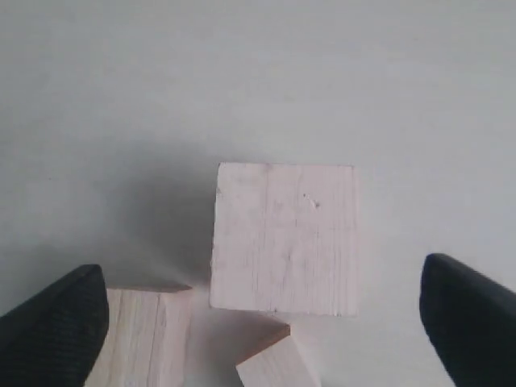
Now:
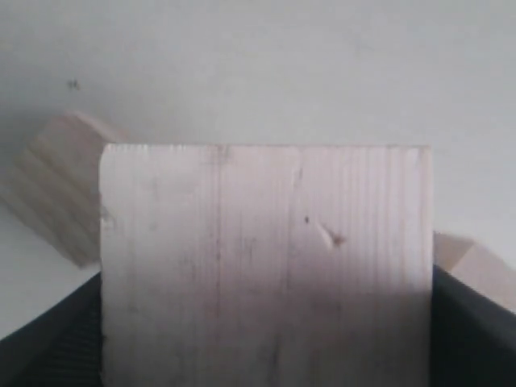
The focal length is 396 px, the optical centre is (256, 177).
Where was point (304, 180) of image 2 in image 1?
moved
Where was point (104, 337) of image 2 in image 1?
moved
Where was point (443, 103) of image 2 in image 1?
[376, 277]
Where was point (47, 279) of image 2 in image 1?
out of view
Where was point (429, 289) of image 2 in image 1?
moved
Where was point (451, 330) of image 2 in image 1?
on the gripper
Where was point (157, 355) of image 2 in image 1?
on the gripper
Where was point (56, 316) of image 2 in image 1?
on the gripper
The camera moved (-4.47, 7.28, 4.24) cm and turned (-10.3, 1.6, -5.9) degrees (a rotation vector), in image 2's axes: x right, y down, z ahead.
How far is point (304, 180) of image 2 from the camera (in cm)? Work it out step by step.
In image 1: it moved, so can't triangulate
Estimated depth ~ 9.2 cm
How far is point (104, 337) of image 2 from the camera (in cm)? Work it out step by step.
In image 1: it moved, so can't triangulate
Estimated depth ~ 9.0 cm
